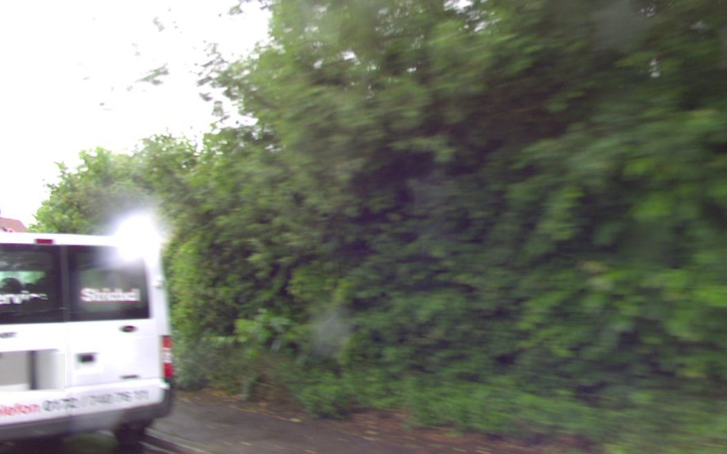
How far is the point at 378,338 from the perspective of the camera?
7.53 metres

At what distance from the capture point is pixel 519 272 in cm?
615

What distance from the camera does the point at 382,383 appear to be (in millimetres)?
7491

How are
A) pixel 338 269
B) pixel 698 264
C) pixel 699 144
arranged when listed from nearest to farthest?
pixel 699 144, pixel 698 264, pixel 338 269

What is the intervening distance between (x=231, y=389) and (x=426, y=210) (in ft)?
13.6

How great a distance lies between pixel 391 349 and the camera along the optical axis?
738 centimetres

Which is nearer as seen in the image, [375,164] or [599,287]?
[599,287]

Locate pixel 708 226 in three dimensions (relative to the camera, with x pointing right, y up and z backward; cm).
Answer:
(249, 0, -490)

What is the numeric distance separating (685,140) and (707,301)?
3.64ft

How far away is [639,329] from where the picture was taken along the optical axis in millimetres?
5220

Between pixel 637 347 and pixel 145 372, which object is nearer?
pixel 637 347

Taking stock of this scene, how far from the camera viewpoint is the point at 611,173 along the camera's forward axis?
17.0 feet

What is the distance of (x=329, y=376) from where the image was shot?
723cm

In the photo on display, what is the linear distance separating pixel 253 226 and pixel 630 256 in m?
4.47

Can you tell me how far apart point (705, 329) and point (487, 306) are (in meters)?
2.01

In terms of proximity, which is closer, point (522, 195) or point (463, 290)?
point (522, 195)

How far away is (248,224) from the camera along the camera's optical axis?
27.1 ft

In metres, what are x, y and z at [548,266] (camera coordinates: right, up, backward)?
(1.59, -0.33, -5.86)

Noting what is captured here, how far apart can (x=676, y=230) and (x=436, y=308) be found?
218 centimetres

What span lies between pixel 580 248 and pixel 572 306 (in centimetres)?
59

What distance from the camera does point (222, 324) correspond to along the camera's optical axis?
31.1 ft

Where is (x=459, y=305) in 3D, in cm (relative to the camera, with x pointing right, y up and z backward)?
(91, -73, -649)

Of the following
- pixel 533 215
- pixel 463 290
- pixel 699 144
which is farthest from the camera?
pixel 463 290
